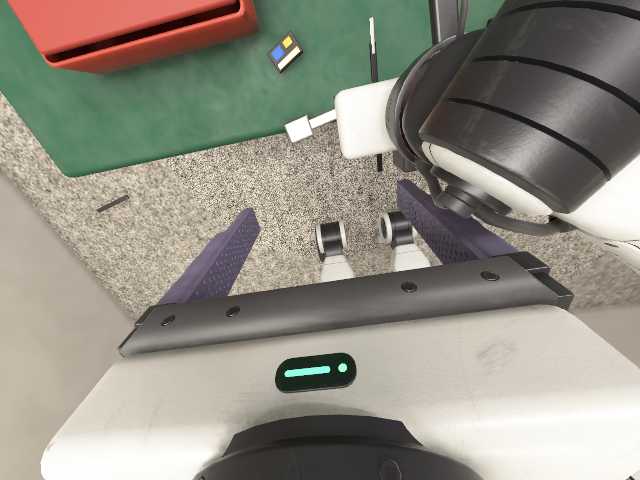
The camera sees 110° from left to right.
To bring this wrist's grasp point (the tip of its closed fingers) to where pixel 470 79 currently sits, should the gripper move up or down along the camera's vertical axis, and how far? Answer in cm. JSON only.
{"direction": "up", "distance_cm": 2.1}

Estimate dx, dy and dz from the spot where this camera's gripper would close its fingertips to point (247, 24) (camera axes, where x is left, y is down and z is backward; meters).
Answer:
(0.102, -0.259, -0.097)

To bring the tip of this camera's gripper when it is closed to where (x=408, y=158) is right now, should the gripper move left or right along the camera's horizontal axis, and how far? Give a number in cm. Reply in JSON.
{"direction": "right", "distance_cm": 5.3}

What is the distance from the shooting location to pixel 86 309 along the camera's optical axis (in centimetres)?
142.6

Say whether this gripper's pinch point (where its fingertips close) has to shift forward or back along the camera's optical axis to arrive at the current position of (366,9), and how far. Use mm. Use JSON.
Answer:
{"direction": "forward", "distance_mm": 125}

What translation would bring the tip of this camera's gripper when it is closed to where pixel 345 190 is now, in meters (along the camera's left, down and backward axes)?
(-0.132, -0.234, -0.999)

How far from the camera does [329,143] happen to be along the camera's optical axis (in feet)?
3.573

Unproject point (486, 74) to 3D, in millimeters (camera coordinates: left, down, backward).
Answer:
(-50, -50, -68)

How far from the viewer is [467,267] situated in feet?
0.241

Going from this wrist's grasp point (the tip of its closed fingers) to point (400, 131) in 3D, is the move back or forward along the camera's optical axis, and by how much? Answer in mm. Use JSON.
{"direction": "back", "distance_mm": 67}

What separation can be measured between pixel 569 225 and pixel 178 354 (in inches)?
6.48

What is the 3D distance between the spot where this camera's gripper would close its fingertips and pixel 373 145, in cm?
6.5

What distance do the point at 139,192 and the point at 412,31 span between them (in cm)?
141.6

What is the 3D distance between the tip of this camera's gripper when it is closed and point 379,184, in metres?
1.062

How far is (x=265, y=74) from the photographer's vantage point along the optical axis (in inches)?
14.59

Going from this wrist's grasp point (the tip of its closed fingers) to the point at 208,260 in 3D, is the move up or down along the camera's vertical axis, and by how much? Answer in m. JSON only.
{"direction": "down", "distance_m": 0.042}

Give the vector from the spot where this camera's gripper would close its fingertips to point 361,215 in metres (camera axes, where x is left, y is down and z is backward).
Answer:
(-0.230, -0.108, -1.070)

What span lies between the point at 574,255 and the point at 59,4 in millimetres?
2236

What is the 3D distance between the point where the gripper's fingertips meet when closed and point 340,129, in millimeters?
65

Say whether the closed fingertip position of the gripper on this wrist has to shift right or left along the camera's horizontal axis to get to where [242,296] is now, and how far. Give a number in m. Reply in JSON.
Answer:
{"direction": "left", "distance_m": 0.033}
